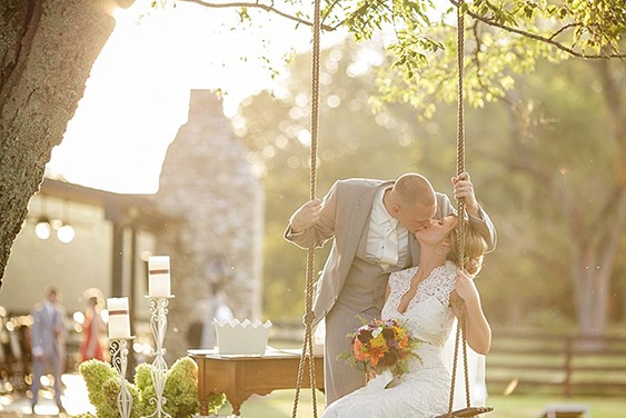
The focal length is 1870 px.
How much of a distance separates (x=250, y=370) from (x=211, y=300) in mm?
20007

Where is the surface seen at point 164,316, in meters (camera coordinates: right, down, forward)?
(-0.85, 0.61, 10.67)

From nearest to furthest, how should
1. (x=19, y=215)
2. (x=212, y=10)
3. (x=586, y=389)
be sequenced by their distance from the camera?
(x=19, y=215)
(x=212, y=10)
(x=586, y=389)

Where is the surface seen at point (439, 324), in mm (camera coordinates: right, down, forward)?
(507, 460, 7490)

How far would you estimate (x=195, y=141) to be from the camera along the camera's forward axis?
3131 centimetres

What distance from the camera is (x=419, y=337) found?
7.50m

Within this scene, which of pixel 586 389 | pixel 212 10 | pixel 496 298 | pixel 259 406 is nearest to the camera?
pixel 212 10

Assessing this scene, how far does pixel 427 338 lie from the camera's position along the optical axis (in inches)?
296

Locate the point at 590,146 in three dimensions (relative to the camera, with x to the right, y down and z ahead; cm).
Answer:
(603, -136, 4059)

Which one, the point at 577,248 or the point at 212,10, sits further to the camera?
the point at 577,248

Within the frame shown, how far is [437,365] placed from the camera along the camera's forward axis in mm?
7537

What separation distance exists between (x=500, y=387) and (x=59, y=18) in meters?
25.2

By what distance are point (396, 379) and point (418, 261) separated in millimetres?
717

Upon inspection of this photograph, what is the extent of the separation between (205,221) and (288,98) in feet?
53.8

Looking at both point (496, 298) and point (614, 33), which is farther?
point (496, 298)

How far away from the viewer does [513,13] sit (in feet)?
29.2

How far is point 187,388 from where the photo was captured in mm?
10876

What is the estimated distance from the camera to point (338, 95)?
45.4 metres

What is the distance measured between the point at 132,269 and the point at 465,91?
12414 mm

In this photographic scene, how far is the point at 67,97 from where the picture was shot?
6964 mm

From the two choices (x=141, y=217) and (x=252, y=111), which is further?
(x=252, y=111)

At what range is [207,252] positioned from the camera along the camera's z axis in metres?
31.3

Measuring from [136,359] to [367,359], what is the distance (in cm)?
1605
